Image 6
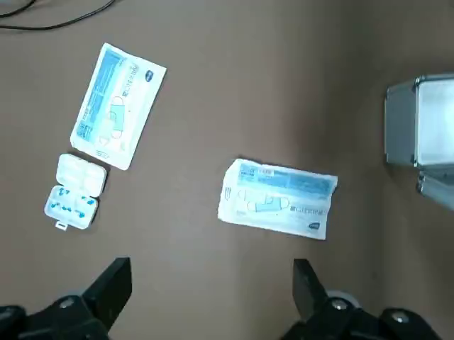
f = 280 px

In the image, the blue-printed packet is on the left.
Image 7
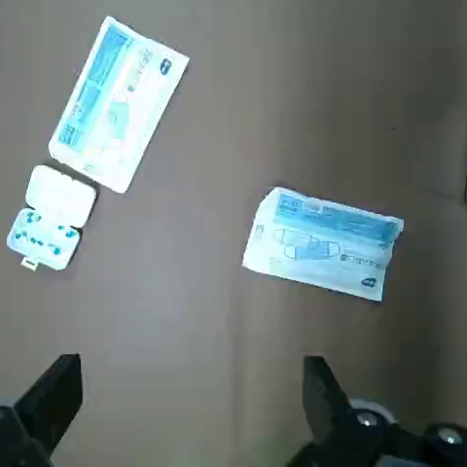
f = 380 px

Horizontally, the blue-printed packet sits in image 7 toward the left.
